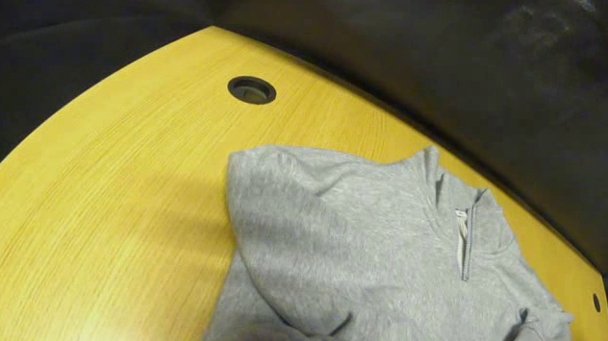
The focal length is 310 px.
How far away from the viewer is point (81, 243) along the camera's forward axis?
0.514ft

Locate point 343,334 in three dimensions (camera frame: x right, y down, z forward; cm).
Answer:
(2.3, 11.5, 16.4)

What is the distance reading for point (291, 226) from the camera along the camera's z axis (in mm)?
208

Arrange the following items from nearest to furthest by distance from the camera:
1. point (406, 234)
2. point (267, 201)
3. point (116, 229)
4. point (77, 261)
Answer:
point (77, 261)
point (116, 229)
point (267, 201)
point (406, 234)

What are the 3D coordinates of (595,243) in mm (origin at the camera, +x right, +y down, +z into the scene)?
(612, 131, 413)

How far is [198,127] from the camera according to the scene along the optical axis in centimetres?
25.9

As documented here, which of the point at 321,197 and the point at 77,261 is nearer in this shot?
the point at 77,261

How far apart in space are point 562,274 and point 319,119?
0.498m

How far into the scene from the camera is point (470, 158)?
0.416 metres

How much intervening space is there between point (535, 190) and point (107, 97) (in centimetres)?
57.6

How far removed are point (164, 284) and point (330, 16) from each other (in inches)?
13.04

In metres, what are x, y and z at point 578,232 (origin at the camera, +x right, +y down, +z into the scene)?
(0.530, 0.102, 0.410)

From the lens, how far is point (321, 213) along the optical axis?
0.221m

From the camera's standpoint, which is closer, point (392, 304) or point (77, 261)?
point (77, 261)

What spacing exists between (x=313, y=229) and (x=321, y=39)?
0.260 metres

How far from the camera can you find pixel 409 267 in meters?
0.229

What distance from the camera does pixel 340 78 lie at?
404mm

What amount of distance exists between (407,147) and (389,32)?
16.2 centimetres

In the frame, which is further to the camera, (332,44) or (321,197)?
(332,44)

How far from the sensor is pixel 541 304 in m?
0.267

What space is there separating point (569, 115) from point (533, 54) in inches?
4.22

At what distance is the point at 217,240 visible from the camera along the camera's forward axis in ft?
0.644

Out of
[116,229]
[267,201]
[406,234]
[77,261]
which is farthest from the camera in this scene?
[406,234]
